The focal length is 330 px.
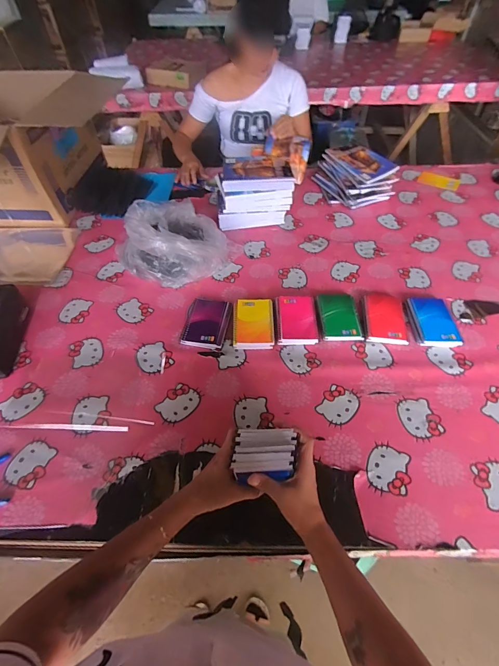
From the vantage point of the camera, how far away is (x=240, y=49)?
4.003ft

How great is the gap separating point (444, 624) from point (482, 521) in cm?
95.5

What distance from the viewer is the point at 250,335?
29.69 inches

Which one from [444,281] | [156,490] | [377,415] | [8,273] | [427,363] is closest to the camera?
[156,490]

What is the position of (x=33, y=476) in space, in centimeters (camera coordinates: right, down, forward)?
(-38.6, 25.6, 59.5)

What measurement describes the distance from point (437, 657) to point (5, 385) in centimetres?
152.0

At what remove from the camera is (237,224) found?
3.420 feet

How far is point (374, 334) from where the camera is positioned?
74.3 cm

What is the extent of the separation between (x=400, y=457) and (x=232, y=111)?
1358 mm

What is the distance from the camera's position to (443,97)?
2.012 meters

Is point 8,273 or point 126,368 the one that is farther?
point 8,273

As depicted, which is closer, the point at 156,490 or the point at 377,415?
the point at 156,490

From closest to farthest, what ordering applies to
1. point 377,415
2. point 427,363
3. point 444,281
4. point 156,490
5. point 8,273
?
point 156,490 → point 377,415 → point 427,363 → point 444,281 → point 8,273

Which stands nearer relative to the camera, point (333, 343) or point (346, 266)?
point (333, 343)

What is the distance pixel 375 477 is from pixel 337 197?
35.99 inches

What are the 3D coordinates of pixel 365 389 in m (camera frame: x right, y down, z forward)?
(0.238, 0.115, 0.684)

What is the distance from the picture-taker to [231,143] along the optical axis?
145.7 cm

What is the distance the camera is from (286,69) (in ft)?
4.106

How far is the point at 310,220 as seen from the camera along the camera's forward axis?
1078mm

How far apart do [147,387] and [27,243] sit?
0.794m

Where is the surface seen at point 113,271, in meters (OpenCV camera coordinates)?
(-0.384, -0.174, 0.941)

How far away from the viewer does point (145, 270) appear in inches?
34.79

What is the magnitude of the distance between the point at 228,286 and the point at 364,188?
57.9cm
